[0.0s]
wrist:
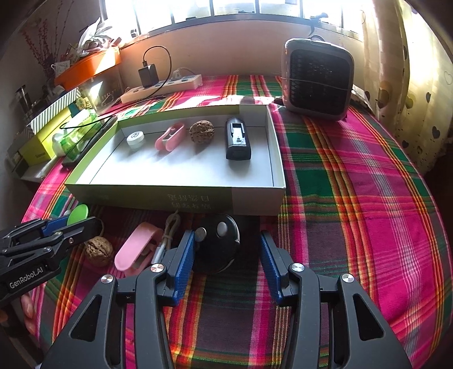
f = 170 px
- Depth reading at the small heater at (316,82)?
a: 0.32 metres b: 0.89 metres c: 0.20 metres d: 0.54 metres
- c: 0.20 metres
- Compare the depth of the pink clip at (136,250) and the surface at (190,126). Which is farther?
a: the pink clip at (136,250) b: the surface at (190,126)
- b: the surface at (190,126)
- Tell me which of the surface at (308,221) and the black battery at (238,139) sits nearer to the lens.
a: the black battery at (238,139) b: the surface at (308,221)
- b: the surface at (308,221)
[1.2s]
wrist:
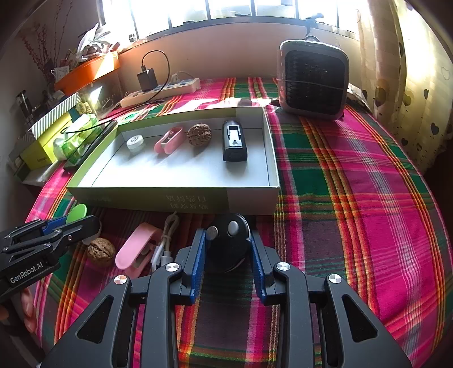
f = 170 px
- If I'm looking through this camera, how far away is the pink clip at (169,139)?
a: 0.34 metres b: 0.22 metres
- b: 0.22 metres
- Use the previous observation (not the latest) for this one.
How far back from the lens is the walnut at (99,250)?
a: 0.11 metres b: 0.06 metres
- a: 0.11 metres
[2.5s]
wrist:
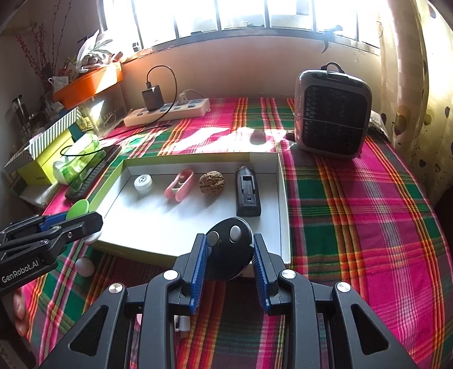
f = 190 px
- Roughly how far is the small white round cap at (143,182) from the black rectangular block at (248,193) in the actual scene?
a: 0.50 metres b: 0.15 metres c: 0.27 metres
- b: 0.15 metres
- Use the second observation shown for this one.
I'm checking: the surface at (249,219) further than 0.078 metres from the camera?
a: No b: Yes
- b: Yes
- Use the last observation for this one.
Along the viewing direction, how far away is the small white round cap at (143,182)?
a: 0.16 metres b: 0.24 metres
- b: 0.24 metres
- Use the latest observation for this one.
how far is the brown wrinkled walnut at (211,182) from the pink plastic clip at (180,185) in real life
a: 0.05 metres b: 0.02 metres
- a: 0.05 metres
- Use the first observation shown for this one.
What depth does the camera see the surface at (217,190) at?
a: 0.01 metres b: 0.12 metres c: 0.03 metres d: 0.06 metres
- b: 0.12 metres
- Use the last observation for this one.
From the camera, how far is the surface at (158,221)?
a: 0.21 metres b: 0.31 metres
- a: 0.21 metres
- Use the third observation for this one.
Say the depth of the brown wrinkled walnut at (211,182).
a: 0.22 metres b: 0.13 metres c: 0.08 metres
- a: 0.22 metres
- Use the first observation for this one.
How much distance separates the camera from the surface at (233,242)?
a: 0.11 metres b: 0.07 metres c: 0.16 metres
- a: 0.11 metres
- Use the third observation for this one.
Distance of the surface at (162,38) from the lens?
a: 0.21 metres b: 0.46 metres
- b: 0.46 metres
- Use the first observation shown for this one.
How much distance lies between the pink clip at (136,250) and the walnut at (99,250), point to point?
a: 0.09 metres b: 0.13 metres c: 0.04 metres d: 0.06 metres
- c: 0.04 metres
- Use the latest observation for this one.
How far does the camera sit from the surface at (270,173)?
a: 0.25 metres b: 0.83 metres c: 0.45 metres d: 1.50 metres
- a: 0.25 metres
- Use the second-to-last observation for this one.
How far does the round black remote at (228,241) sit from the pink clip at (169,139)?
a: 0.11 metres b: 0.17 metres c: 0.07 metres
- b: 0.17 metres
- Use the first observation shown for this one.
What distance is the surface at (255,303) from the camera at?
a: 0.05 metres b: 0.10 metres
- b: 0.10 metres
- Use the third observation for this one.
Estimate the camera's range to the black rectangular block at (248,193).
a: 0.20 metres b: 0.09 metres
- a: 0.20 metres
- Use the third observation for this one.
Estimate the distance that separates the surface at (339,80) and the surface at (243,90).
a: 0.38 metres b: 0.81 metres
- a: 0.38 metres
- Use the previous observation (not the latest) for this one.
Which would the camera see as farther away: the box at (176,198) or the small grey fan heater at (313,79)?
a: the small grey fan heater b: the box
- a: the small grey fan heater
